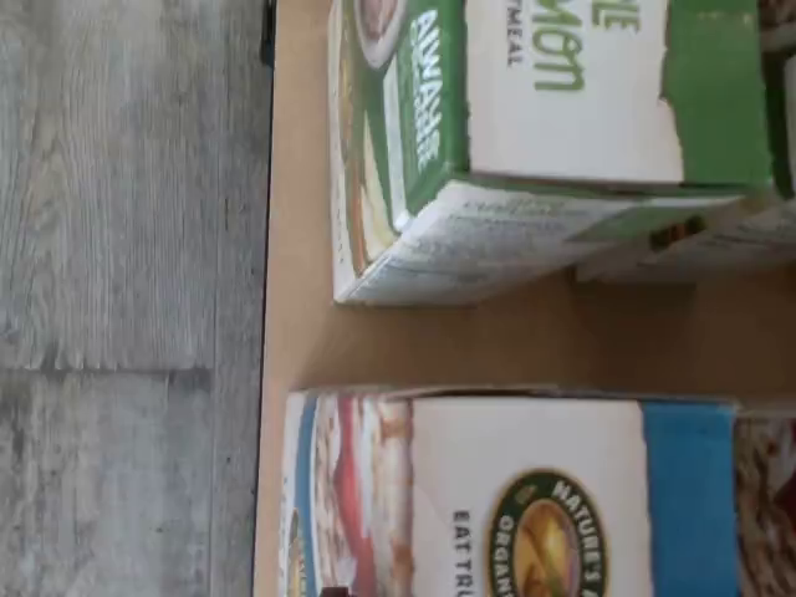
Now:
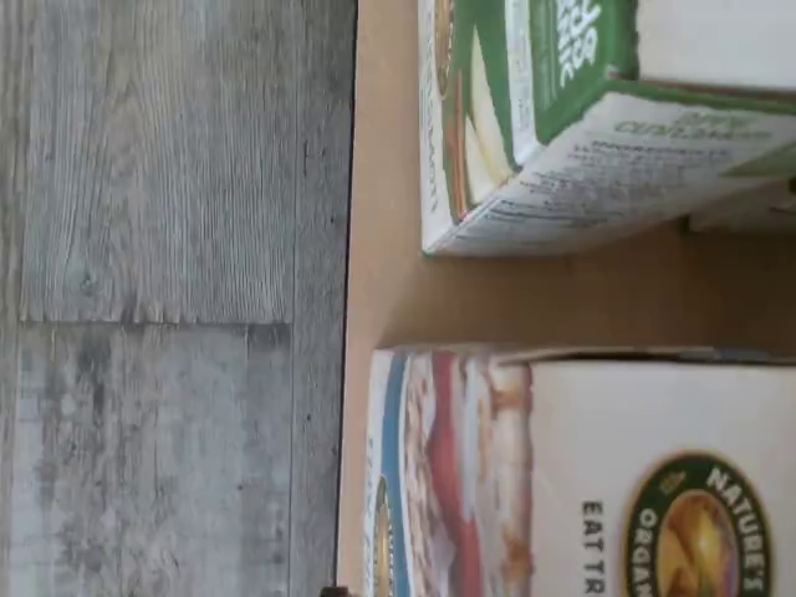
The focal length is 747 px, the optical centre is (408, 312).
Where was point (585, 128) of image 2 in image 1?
[440, 205]
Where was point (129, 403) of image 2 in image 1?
[49, 449]
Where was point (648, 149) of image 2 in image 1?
[496, 222]
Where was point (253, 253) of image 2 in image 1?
[174, 302]
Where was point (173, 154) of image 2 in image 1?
[97, 208]
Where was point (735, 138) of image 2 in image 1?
[561, 215]
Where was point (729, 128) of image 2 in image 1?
[551, 208]
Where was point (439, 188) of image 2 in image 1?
[344, 245]
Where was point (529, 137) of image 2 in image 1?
[402, 209]
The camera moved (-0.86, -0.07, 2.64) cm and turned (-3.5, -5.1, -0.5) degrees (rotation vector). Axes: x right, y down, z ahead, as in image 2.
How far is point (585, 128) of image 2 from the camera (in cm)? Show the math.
Same point in image 1: (440, 205)
Lens distortion: small
With the camera's turn undone = (440, 205) rotated by (3.5, 5.1, 0.5) degrees = (509, 157)
Disparity in x = 509 − 585 = -76 px
Pixels from centre = 509 − 408 = 101 px
Depth = (focal length × move right − pixels from centre × move ahead) ÷ disparity = (747 × (-0.86) − 101 × 2.64) ÷ (-76) = (-642.42 − 266.64) ÷ (-76) = -909.06 ÷ (-76) = 12.0 cm
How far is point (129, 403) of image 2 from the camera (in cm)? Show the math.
Same point in image 1: (49, 449)
Lens distortion: small
With the camera's turn undone = (49, 449) rotated by (3.5, 5.1, 0.5) degrees = (130, 395)
Disparity in y = 395 − 403 = -8 px, too small to triangulate
Depth by eye ≈ 36.9 cm
